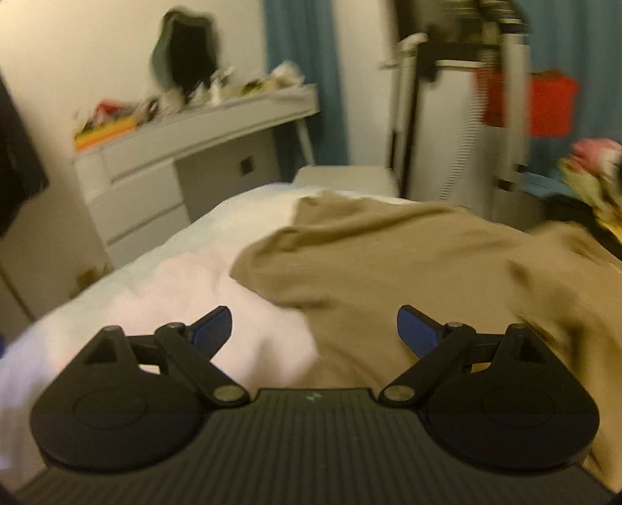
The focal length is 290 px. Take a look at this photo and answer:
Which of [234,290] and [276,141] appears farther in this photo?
[276,141]

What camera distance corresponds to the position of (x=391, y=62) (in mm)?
1151

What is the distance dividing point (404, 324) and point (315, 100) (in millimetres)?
1484

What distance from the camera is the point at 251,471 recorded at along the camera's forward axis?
39mm

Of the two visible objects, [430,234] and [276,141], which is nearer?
[430,234]

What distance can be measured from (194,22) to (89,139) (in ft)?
2.682

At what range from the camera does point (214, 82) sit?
3.877 feet

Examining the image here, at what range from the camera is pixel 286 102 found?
1.231m

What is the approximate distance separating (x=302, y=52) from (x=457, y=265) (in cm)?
153.8

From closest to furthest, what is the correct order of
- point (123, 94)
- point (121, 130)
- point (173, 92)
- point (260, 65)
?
point (121, 130) < point (123, 94) < point (173, 92) < point (260, 65)

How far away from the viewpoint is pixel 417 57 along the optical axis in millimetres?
631

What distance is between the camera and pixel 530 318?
15.8 centimetres

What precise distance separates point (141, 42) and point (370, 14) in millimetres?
1094

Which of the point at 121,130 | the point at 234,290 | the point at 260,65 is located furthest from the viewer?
the point at 260,65

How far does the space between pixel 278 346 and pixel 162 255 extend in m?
0.197

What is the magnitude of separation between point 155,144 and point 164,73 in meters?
0.484

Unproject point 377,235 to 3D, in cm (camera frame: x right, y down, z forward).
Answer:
(6.1, -1.6, 26.4)

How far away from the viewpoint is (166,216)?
3.159ft

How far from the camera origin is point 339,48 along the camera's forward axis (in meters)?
1.259

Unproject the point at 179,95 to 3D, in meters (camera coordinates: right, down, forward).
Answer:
(-0.612, -0.717, 1.104)

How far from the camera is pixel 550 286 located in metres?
0.156

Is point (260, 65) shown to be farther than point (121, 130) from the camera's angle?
Yes

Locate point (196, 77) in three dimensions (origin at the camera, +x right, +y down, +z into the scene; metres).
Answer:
(-0.565, -0.848, 1.159)
